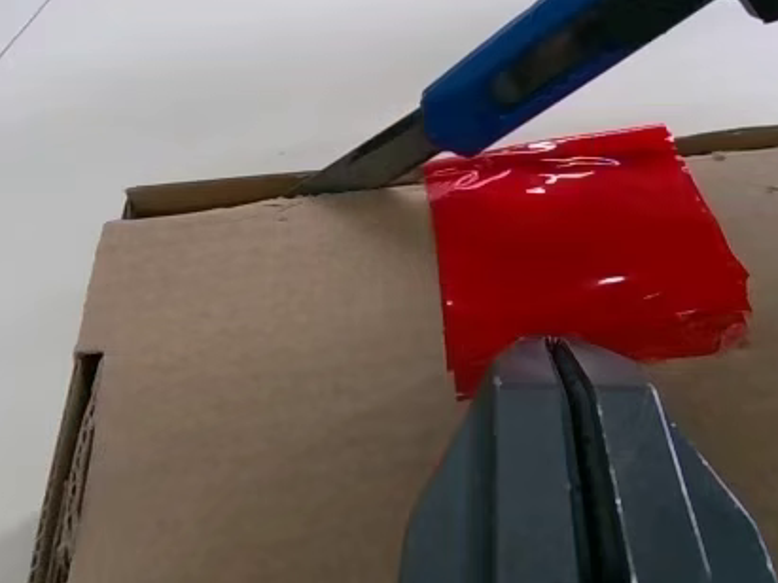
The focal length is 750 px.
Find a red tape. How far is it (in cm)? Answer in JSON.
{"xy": [585, 237], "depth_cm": 12.3}
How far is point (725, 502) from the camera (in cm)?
6.5
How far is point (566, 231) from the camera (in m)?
0.12
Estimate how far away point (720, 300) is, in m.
0.12
